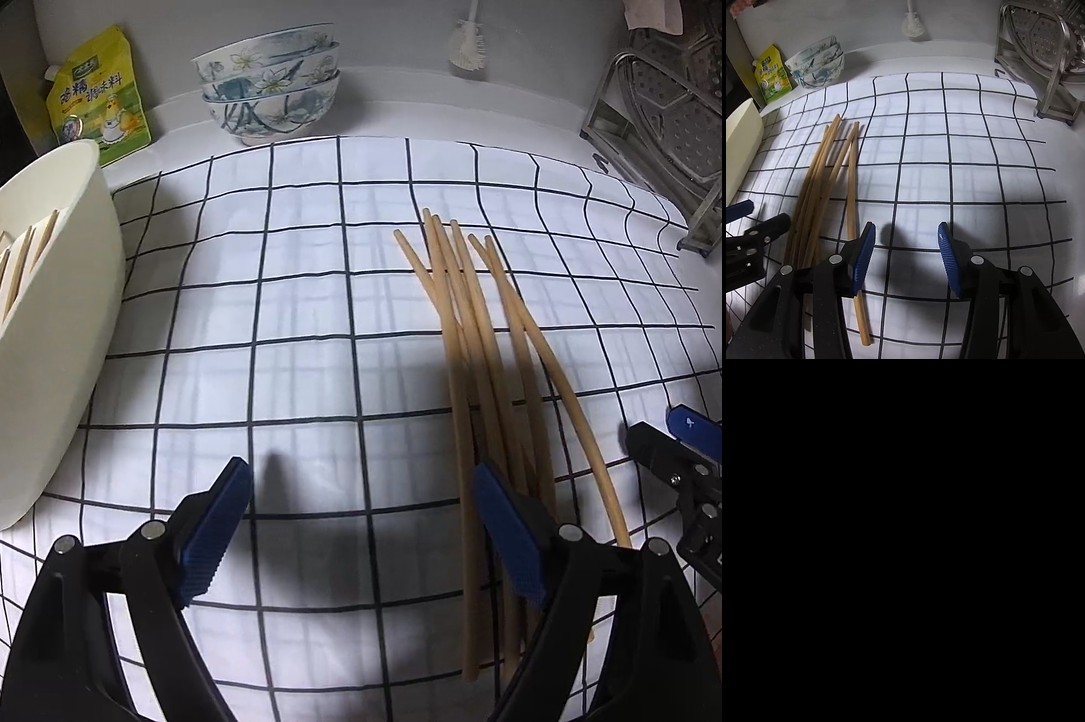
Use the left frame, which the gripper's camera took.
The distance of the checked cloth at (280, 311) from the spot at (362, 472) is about 9 centimetres.
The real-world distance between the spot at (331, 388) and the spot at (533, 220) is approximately 19 centimetres.
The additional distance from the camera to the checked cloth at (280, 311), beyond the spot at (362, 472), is 3 centimetres.
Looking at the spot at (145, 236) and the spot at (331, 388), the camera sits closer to the spot at (331, 388).
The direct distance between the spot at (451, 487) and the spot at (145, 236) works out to 24 centimetres.
